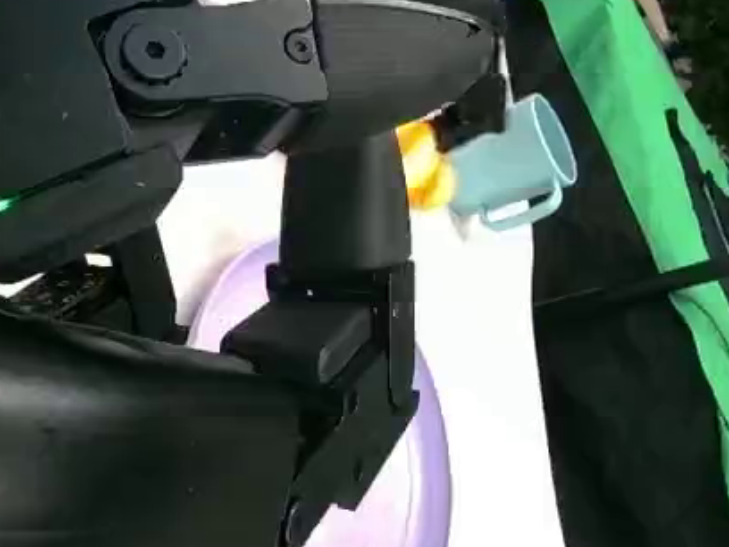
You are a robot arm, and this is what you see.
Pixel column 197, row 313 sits 32.0 cm from the camera.
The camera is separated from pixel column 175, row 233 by 33.3 cm.
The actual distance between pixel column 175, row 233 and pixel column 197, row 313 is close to 4.3 cm.
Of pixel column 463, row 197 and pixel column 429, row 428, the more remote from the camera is pixel column 463, row 197.
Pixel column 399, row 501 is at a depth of 39.0 cm.
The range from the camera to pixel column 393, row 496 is 39.0 cm.
